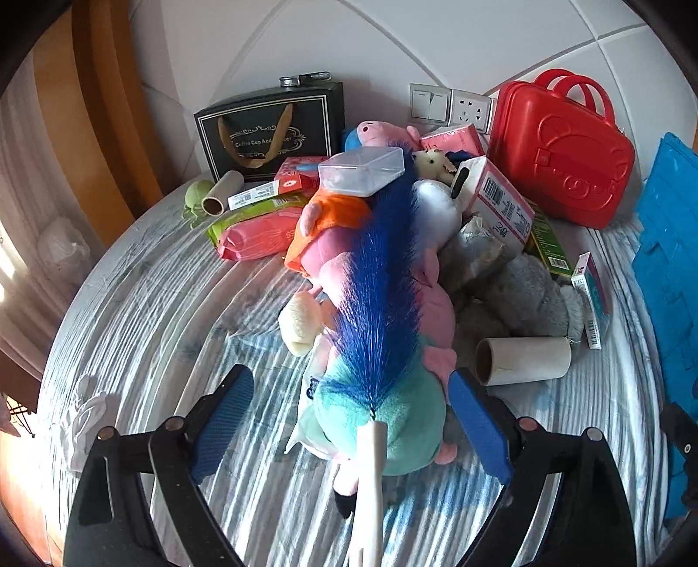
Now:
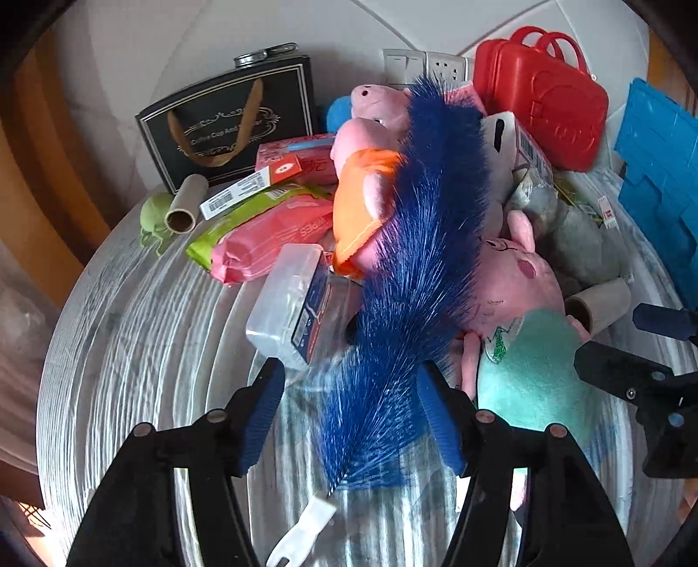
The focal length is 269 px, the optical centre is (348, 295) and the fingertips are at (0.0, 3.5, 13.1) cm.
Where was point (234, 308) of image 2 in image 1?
[223, 278]
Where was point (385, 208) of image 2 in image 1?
[312, 230]
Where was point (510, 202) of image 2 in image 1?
[451, 242]
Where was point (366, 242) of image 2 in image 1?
[302, 251]
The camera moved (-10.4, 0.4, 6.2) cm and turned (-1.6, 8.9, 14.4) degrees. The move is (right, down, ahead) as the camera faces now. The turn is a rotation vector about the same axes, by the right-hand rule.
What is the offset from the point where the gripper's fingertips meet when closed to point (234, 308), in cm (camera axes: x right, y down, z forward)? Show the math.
Match in image 1: (223, 278)
Lens distortion: too large to triangulate
Depth by eye ≈ 22.8 cm
Right of the camera ≈ -10.3 cm
Down from the camera ≈ 1.2 cm
Offset = (right, down, depth) - fingertips = (-10.3, 1.2, 22.8) - (0.0, 3.5, 13.1) = (-10.3, -2.3, 9.7) cm
Between the fingers? no
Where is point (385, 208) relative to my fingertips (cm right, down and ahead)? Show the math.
Match in image 1: (312, 230)
Lens distortion: small
Without the rotation = (312, 230) rotated by (1.6, -8.9, -14.4) degrees = (251, 236)
Disparity in x = 251 - 385 = -134 px
Pixels from centre = 251 - 348 = -97 px
Depth = (focal length * move right - pixels from centre * move ahead) / disparity = (269 * (-10.4) - (-97) * 6.2) / (-134) = (-2797.6 - (-601.4)) / (-134) = -2196.2 / (-134) = 16.4 cm
Right of the camera ≈ 2.4 cm
Down from the camera ≈ -5.5 cm
Offset = (right, down, depth) - fingertips = (2.4, -5.5, 16.4) - (0.0, 3.5, 13.1) = (2.4, -9.0, 3.3) cm
Between the fingers? no
